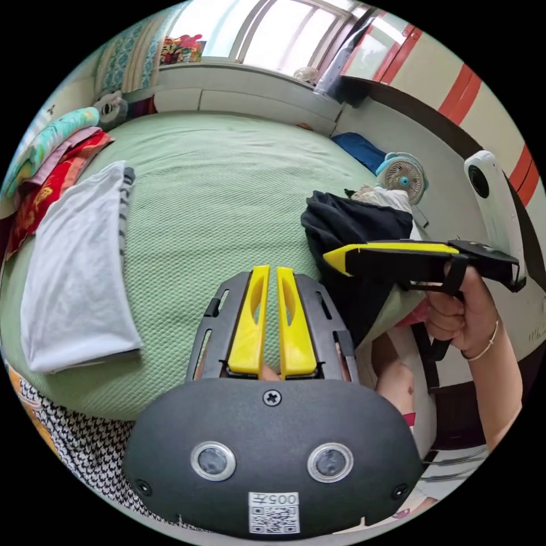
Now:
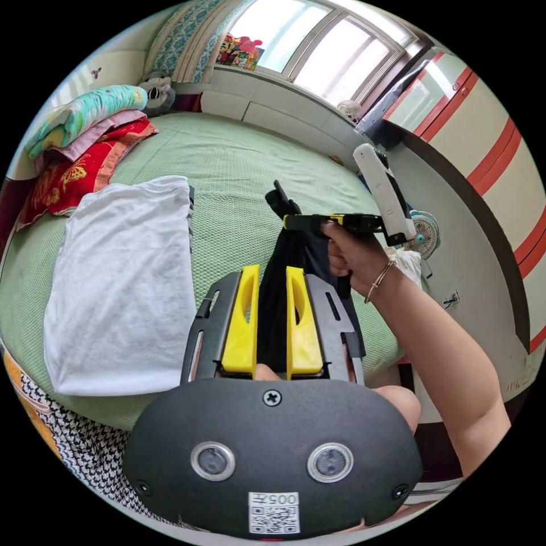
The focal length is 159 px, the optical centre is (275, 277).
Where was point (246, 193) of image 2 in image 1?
[191, 162]
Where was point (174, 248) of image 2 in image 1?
[104, 215]
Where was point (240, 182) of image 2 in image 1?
[186, 155]
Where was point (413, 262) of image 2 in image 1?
[399, 200]
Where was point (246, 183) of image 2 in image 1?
[193, 155]
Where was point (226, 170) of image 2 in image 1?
[173, 150]
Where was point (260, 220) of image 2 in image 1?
[203, 180]
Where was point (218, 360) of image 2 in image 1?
on the gripper
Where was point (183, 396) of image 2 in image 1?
on the gripper
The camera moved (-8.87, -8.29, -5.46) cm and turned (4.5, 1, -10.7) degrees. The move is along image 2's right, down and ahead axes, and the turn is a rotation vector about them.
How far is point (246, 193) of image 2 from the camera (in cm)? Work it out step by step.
In image 1: (191, 162)
Lens distortion: too large to triangulate
Estimated depth ≈ 39.0 cm
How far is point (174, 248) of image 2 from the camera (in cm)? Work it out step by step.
In image 1: (104, 215)
Lens distortion: too large to triangulate
Estimated depth ≈ 19.8 cm
